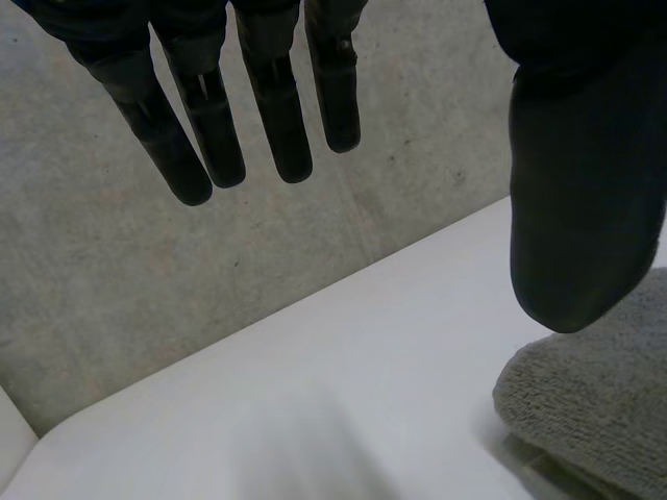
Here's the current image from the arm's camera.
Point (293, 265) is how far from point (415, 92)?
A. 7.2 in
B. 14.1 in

B. 14.1 in

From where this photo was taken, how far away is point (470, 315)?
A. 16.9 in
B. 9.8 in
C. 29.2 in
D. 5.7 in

A. 16.9 in

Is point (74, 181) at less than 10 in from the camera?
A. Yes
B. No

B. No

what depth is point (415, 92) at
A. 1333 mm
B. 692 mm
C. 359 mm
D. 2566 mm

B. 692 mm

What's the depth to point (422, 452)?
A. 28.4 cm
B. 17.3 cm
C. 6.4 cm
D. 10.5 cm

A. 28.4 cm

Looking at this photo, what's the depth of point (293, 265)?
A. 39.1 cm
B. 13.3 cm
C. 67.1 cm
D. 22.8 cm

C. 67.1 cm

